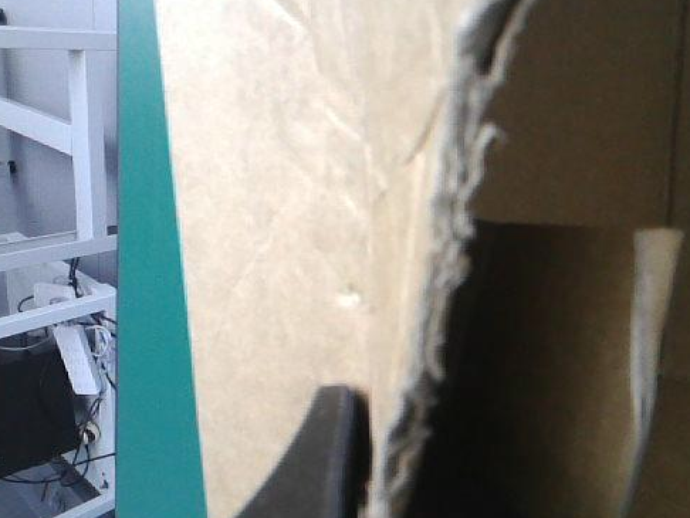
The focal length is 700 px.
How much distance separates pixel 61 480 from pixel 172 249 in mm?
2885

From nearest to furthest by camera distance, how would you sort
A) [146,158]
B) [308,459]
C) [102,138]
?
[308,459] < [146,158] < [102,138]

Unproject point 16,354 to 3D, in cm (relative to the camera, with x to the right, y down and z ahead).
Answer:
(-119.2, 34.6, 261.0)

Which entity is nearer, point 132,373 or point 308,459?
point 308,459

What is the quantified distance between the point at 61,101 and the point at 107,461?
54.31 inches

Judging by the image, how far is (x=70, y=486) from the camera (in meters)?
3.008

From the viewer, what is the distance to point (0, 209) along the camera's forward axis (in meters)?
3.418

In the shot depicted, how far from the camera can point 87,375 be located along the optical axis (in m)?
2.626

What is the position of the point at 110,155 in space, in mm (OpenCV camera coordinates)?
(-829, -368, 2512)

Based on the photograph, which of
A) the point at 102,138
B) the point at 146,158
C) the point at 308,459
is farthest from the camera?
the point at 102,138

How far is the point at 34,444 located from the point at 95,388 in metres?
0.366

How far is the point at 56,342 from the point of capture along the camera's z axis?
8.730ft

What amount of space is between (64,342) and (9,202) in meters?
1.120

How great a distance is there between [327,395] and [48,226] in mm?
3160

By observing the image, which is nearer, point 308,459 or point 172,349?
point 308,459

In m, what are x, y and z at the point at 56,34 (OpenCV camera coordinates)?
(-0.881, -0.687, 2.180)

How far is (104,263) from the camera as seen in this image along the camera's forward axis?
2.616 m

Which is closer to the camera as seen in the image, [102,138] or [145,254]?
[145,254]

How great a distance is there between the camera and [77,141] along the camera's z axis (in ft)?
7.971

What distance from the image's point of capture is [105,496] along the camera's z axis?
2.846m

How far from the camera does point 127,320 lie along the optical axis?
569 mm

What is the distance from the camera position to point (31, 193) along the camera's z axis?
3.089m

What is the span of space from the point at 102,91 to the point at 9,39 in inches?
14.22
